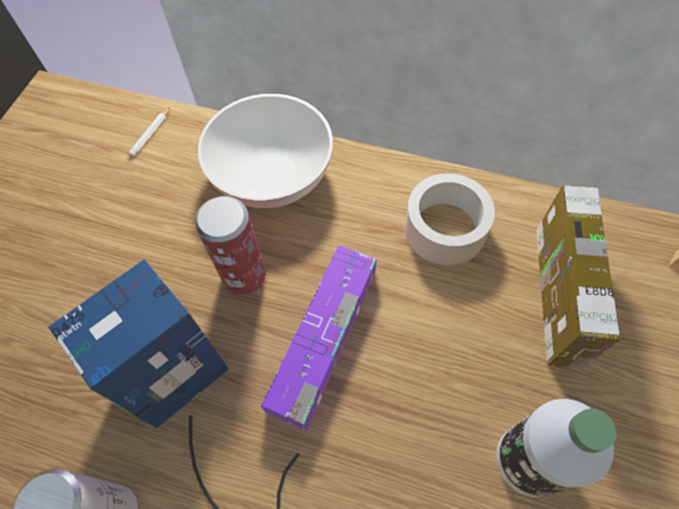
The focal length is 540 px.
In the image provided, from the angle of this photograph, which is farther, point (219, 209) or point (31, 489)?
point (219, 209)

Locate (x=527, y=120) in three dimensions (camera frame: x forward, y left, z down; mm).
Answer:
(1088, -378, -269)

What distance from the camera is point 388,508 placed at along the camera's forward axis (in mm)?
529

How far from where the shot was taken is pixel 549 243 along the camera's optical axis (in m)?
0.618

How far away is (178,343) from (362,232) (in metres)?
0.283

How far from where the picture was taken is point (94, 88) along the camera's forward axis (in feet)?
2.637

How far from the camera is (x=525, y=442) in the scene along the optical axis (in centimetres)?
45.4

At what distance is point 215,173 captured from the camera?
687mm

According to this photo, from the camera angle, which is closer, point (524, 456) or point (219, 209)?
point (524, 456)

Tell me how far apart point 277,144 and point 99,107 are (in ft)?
0.904

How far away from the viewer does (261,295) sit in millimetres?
639

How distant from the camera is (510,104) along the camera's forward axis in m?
1.066

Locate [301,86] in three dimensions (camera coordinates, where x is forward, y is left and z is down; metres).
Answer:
(1.199, 0.083, -0.372)

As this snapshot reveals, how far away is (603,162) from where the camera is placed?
3.693ft

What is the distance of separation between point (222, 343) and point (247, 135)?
11.24 inches

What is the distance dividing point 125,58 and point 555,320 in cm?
192.1

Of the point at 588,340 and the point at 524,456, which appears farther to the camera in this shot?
the point at 588,340
